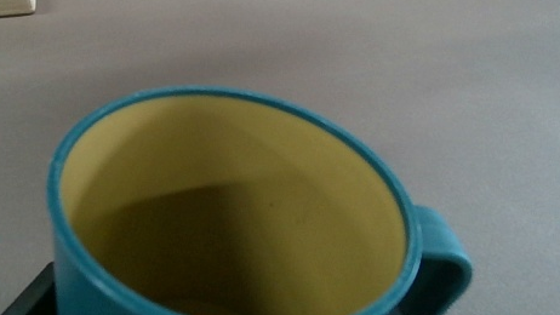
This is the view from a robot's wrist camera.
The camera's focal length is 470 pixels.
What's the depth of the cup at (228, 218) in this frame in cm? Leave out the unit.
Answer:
15
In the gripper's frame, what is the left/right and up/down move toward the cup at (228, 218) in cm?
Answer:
right: 1, then up: 3
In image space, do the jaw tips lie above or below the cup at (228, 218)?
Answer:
below
